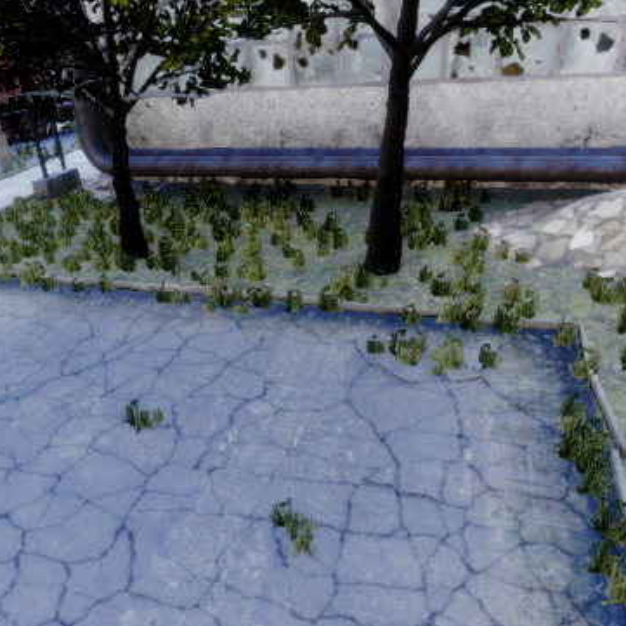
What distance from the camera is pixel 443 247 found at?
41.2 feet

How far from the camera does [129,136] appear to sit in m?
17.9

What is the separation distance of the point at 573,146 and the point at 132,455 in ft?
45.2

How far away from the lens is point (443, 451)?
270 inches

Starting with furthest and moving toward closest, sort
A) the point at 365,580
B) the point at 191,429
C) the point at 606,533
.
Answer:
1. the point at 191,429
2. the point at 606,533
3. the point at 365,580

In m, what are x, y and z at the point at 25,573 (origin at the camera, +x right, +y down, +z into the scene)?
(-2.92, 2.64, 5.19)

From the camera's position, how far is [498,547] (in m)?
5.67

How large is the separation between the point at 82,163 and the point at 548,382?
63.9ft

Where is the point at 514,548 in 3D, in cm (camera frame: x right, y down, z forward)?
(193, 232, 566)

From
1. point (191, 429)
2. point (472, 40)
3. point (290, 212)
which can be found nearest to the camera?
point (191, 429)

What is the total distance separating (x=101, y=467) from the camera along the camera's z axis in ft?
21.4

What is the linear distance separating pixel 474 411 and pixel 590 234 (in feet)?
19.3

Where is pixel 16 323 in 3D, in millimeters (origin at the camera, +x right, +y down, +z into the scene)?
(-5610, 198, 9821)

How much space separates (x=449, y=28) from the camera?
9.34 m

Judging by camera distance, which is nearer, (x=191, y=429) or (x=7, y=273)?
(x=191, y=429)

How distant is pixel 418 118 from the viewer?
624 inches

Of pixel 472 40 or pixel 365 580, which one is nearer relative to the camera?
pixel 365 580

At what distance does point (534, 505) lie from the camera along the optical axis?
615 cm

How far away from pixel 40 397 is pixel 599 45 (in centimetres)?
3839

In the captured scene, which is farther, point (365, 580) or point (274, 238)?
point (274, 238)

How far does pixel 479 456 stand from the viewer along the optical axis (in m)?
6.79

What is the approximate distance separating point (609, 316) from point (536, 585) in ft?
18.8

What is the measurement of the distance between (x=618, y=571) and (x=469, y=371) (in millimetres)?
3272
